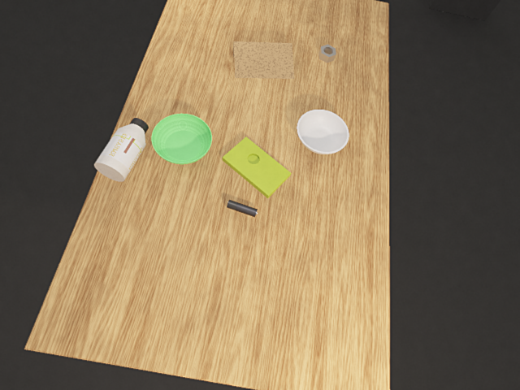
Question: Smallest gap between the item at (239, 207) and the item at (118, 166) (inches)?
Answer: 6.6

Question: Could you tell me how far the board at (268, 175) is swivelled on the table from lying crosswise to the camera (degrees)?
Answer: 41

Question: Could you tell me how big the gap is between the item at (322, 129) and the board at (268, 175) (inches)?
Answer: 2.2

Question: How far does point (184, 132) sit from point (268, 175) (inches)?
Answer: 6.8

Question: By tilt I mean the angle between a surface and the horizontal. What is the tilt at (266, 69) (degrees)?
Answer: 18

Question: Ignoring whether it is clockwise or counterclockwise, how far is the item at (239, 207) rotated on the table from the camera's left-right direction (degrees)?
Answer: 18

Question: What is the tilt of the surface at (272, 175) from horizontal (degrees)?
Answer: 0

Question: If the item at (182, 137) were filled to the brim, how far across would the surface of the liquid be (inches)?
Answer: 3.9

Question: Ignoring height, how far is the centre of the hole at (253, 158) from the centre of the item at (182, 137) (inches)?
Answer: 5.0

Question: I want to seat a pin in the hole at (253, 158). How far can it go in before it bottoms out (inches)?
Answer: 0.2

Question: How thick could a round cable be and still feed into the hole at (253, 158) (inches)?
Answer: 0.9

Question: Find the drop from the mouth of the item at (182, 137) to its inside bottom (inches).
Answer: 0.9

